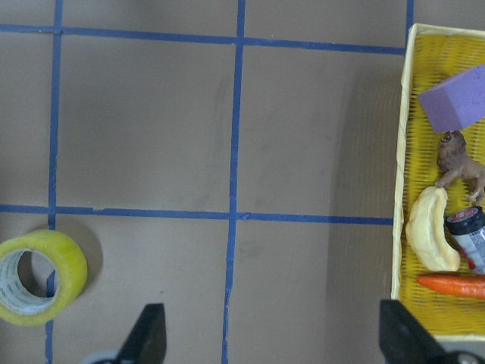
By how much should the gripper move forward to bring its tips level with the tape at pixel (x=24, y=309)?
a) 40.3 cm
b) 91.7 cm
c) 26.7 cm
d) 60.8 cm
c
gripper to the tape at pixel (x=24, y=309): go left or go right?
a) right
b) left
b
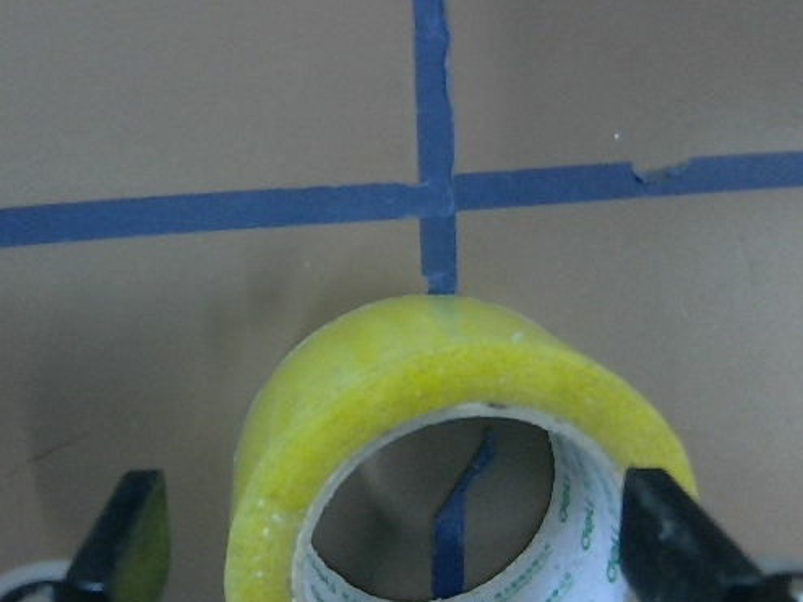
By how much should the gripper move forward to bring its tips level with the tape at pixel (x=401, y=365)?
0.8 cm
